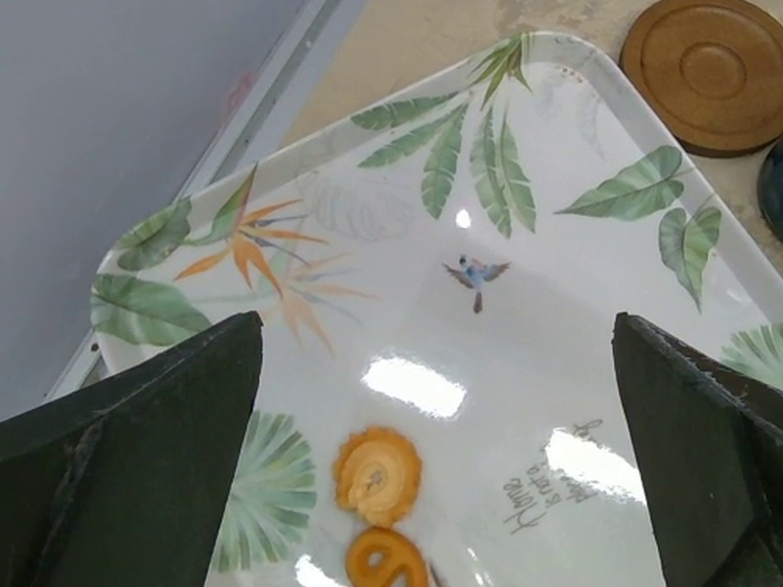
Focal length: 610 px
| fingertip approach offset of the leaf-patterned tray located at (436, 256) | 0.120 metres. |
